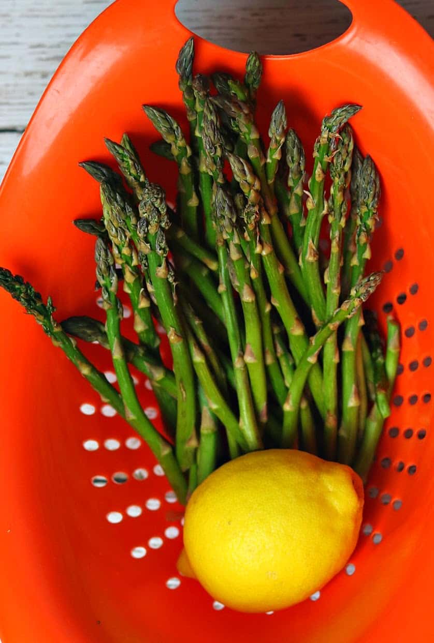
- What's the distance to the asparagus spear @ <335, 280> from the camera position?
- 45.3 cm
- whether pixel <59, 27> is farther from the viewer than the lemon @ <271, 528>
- yes
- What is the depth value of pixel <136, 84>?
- 46.4 cm
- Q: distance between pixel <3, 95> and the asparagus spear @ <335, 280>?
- 22.7 cm
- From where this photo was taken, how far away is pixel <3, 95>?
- 54.7 cm
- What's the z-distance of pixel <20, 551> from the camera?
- 45.6 cm
